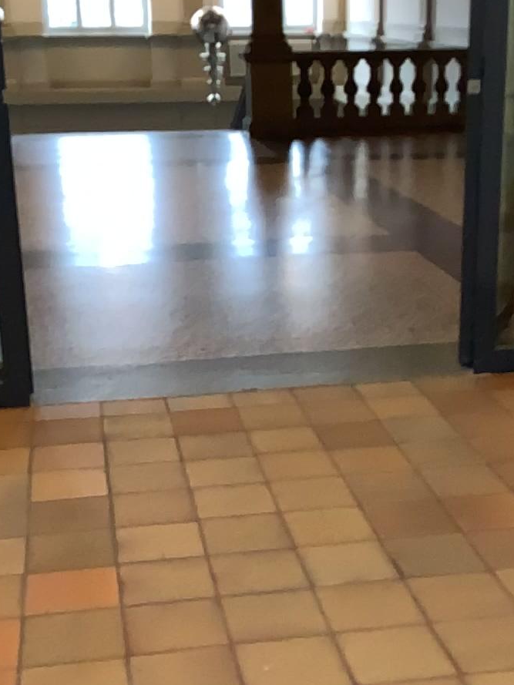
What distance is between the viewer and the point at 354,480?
395 cm

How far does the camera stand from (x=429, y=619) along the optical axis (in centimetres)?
306

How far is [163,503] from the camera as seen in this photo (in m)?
3.79

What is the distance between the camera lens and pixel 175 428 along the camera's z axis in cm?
443

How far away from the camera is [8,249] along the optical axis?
465 cm

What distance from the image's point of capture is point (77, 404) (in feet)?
15.4

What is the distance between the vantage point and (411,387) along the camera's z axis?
4.82 metres

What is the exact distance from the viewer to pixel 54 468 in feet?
13.4

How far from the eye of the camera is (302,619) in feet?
10.1
